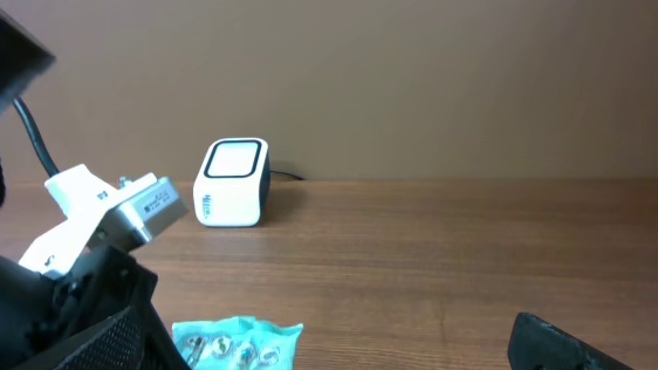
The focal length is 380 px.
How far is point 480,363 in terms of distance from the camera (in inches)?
11.76

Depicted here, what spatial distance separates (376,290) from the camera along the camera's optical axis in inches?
15.14

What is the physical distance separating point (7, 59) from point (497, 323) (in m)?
0.370

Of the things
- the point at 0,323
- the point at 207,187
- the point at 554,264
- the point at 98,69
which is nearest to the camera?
the point at 0,323

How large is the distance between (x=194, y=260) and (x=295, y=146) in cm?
25.8

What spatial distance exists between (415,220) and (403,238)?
46 millimetres

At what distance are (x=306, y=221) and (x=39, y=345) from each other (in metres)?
0.396

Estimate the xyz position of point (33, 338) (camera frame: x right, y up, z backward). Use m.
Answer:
(-0.103, -0.053, -0.129)

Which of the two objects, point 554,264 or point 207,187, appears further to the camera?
point 207,187

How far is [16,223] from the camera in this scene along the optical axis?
21.67 inches

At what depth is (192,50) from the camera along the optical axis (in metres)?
0.575

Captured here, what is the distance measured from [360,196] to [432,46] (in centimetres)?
24.1

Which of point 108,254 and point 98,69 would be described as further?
point 98,69

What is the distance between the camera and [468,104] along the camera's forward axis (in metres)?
0.576

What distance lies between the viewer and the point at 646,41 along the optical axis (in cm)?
52.2

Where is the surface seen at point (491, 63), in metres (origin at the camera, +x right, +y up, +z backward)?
(0.234, 0.175, -0.550)

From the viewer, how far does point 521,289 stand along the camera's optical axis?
0.376 meters

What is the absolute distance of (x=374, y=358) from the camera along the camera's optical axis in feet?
1.008

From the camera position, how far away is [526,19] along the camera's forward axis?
0.522m

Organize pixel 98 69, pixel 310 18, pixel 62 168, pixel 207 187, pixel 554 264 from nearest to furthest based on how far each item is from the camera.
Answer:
pixel 554 264, pixel 207 187, pixel 310 18, pixel 98 69, pixel 62 168

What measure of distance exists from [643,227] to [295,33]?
1.721 ft

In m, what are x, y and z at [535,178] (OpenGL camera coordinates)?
(0.335, 0.010, -0.616)

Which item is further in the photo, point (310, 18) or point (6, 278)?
point (310, 18)
